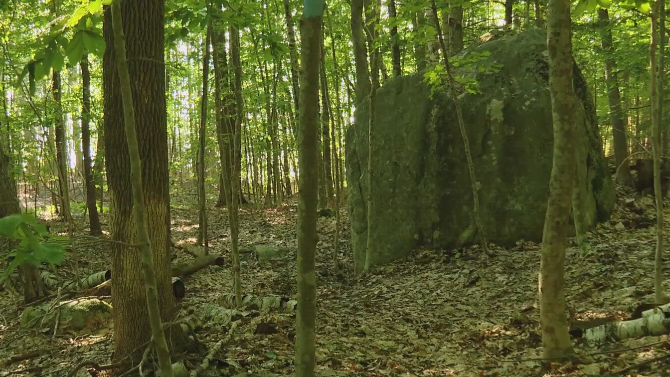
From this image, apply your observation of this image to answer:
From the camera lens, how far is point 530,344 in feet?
16.4

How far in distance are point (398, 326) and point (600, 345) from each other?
218 cm

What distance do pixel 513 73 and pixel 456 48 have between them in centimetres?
278

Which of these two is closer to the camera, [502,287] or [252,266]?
[502,287]

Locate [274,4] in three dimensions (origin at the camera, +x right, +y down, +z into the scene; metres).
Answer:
(-1.22, -3.67, 9.92)

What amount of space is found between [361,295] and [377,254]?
1.93m

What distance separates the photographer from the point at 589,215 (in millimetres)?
8809

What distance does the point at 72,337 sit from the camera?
5.96m

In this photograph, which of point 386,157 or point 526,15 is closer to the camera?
point 386,157

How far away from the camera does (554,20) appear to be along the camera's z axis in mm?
4168

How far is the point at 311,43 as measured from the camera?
249 cm

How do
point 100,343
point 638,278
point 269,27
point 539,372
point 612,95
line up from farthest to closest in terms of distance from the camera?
point 612,95, point 269,27, point 638,278, point 100,343, point 539,372

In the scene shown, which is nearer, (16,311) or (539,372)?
(539,372)

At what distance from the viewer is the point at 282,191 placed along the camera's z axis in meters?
21.1

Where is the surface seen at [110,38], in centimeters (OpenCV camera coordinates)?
(-189, -126, 403)

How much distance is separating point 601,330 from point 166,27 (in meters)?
6.01

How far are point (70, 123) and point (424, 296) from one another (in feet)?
77.1

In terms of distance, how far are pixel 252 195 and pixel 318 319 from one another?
20577mm

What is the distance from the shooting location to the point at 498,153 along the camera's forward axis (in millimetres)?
9121

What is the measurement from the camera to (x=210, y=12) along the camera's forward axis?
3.39m

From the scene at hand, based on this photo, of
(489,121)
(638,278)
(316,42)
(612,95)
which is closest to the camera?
(316,42)

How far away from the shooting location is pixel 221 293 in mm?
8017

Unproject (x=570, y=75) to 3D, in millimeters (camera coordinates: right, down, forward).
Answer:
(1845, -892, 4168)
